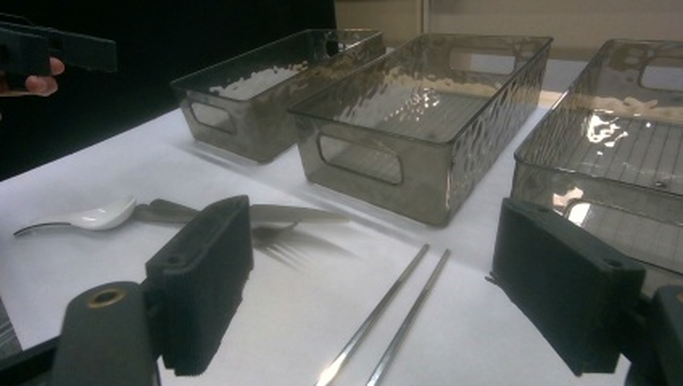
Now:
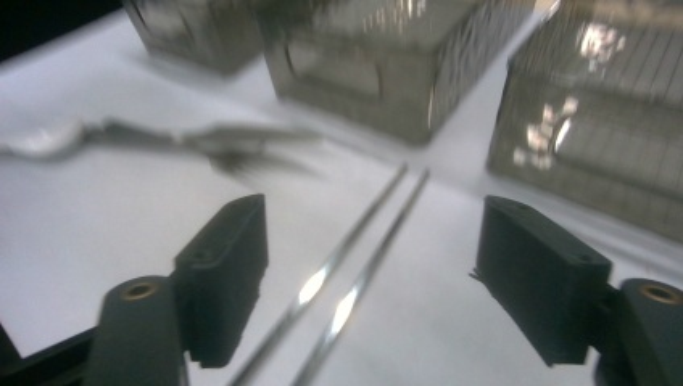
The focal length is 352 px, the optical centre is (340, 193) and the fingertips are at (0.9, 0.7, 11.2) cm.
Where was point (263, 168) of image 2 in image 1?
[293, 247]
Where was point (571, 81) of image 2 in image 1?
[573, 169]
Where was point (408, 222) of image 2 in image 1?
[431, 300]
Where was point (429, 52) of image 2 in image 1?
[444, 146]
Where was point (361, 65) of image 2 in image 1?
[384, 155]
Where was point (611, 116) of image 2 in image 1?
[617, 200]
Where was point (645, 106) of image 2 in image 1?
[649, 192]
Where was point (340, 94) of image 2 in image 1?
[365, 180]
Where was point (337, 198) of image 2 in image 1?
[363, 275]
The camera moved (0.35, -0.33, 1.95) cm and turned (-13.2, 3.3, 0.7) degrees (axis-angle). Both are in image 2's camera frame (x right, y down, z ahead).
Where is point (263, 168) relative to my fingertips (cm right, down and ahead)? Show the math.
In image 1: (293, 247)
Lens distortion: small
Corrected for the turn = (293, 247) rotated by (13.2, -3.3, -0.7) degrees = (273, 166)
Disparity in x = 273 - 263 = 10 px
Pixels from centre = 273 - 340 = -67 px
Depth = (focal length × move right - pixels from centre × move ahead) / disparity = (352 × 0.35 - (-67) × 1.95) / 10 = (123.2 - (-130.65)) / 10 = 253.85 / 10 = 25.4 cm
Right of the camera = (x - centre x) × depth / focal length = (263 - 340) × 25.4 / 352 = -5.6 cm
Down from the camera = (y - centre y) × depth / focal length = (168 - 193) × 25.4 / 352 = -1.8 cm
Offset = (right, down, depth) - fingertips = (-5.6, -1.8, 25.4) - (0.9, 0.7, 11.2) = (-6.5, -2.5, 14.2) cm
Between the fingers? no
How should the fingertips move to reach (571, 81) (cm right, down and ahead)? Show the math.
In image 1: (573, 169)
Lens distortion: small
Corrected for the turn = (573, 169) rotated by (13.2, -3.3, -0.7) degrees = (553, 84)
Disparity in x = 553 - 571 = -18 px
Pixels from centre = 553 - 340 = 213 px
Depth = (focal length × move right - pixels from centre × move ahead) / disparity = (352 × 0.35 - 213 × 1.95) / (-18) = (123.2 - 415.35) / (-18) = -292.15 / (-18) = 16.2 cm
Right of the camera = (x - centre x) × depth / focal length = (571 - 340) × 16.2 / 352 = 10.6 cm
Down from the camera = (y - centre y) × depth / focal length = (81 - 193) × 16.2 / 352 = -5.2 cm
Offset = (right, down, depth) - fingertips = (10.6, -5.2, 16.2) - (0.9, 0.7, 11.2) = (9.7, -5.9, 5.0) cm
Between the fingers? no
